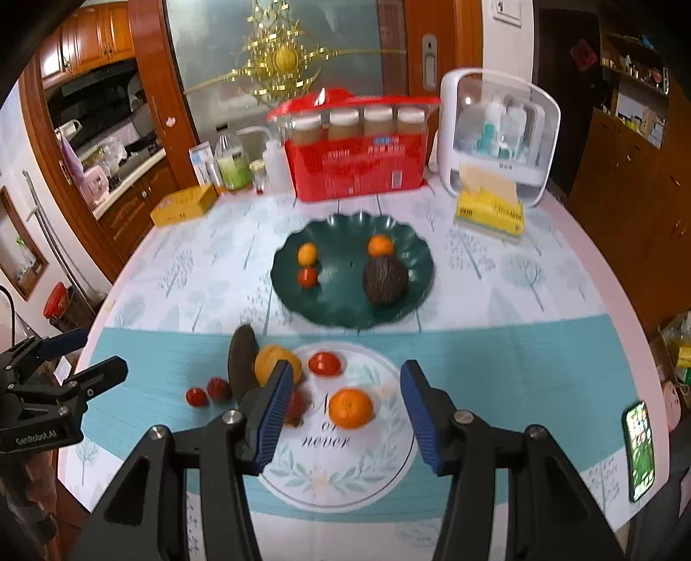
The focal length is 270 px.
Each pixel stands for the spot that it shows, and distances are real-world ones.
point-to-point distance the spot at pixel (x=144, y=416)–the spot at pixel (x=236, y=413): 34.7 centimeters.
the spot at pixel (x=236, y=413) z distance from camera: 7.7 centimeters.
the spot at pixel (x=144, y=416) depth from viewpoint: 26.9 centimeters.
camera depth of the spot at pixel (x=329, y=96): 38.6 centimeters.
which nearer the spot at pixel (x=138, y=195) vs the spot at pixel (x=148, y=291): The spot at pixel (x=148, y=291).
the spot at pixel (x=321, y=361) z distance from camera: 28.9 centimeters.
